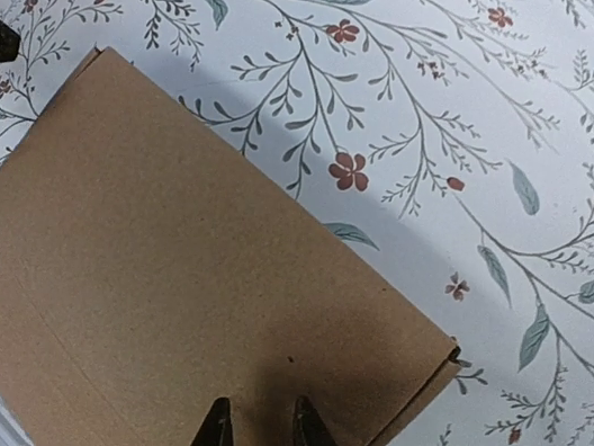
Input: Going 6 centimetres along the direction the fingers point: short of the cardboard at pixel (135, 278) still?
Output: No
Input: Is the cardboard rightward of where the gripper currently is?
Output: No
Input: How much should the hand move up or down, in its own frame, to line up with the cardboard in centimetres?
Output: up by 2
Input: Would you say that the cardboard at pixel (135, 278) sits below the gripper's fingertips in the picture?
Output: No
